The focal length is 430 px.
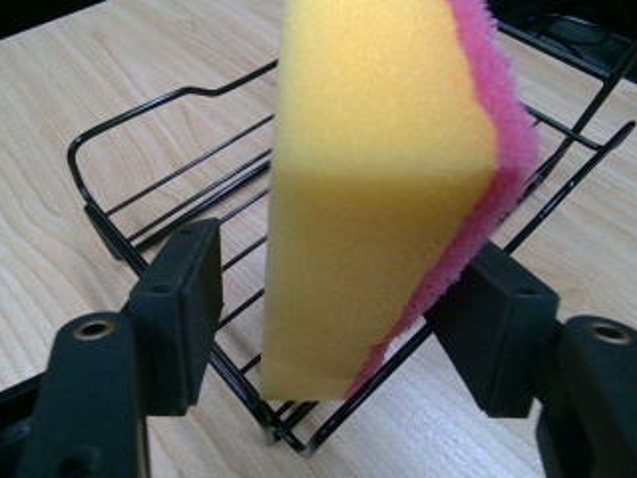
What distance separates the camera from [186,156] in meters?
0.24

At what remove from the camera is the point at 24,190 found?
0.22m

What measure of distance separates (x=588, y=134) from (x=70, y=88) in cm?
32.3

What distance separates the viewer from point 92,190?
22.3cm

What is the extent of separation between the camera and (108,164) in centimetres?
23.4

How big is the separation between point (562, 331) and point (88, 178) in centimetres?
23.1

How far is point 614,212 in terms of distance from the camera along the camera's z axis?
0.759ft

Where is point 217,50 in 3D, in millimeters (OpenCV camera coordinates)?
(-71, -133, 301)

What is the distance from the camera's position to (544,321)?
7.5 cm

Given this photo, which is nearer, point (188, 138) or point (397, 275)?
point (397, 275)

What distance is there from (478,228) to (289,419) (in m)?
0.14

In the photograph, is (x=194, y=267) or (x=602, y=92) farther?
(x=602, y=92)

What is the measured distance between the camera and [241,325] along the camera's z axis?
7.25 inches

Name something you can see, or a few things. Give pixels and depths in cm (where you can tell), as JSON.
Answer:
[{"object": "sponge", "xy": [385, 188], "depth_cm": 4.8}, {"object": "black wire rack", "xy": [166, 180]}]

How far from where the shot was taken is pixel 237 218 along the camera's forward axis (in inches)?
8.58

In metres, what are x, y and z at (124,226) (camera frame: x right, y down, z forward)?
(-0.097, -0.006, 0.210)

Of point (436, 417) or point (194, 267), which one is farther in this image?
point (436, 417)

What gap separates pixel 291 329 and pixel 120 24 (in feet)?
1.08
